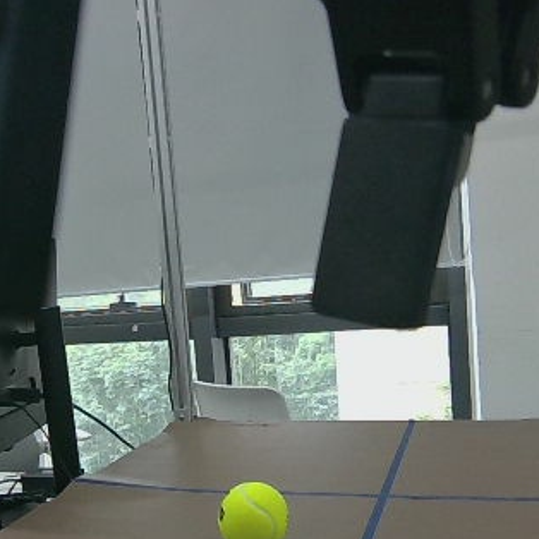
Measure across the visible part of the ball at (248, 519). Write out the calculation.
Actual size: about 6.5 cm
Endpoints: (218, 519), (287, 519)
Size in pixels = 287 - 218 = 69 px
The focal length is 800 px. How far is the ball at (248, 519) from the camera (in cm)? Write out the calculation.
Depth = focal length * actual size / size in pixels = 800 * 6.5 / 69 = 75.4 cm
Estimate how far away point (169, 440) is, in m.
1.25
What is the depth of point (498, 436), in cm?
112.2
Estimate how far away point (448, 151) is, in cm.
15.7
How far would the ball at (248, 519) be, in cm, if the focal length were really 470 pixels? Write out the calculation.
Depth = focal length * actual size / size in pixels = 470 * 6.5 / 69 = 44.3 cm
